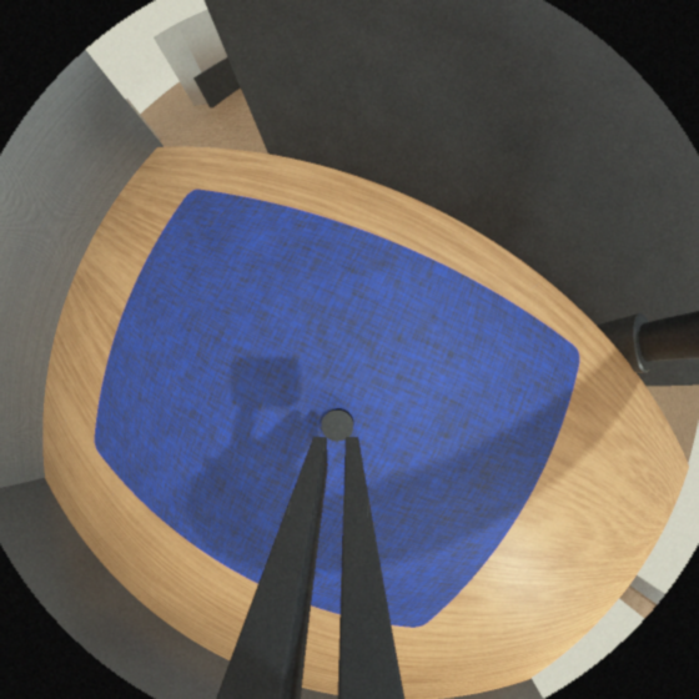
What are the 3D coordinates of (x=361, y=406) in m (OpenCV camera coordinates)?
(0.010, 0.048, 0.208)

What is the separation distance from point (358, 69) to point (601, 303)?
0.787m

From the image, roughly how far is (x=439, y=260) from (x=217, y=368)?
239mm

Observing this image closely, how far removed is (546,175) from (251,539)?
2.290 ft

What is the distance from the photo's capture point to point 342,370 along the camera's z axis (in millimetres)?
212

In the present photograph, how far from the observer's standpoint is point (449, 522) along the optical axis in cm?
19.2

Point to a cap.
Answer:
(337, 425)

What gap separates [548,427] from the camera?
196 millimetres

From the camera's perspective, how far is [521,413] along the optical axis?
20.0 cm

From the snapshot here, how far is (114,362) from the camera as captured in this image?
226 millimetres

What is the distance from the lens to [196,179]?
0.248 metres

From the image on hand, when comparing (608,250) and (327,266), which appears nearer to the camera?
(327,266)

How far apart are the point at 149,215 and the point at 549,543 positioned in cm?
72.8

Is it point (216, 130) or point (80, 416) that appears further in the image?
point (216, 130)

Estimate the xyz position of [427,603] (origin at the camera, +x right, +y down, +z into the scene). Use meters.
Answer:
(0.095, 0.310, 0.178)

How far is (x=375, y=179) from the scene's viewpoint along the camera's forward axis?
54.9 cm

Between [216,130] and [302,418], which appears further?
[216,130]

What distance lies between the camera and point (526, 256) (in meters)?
0.499
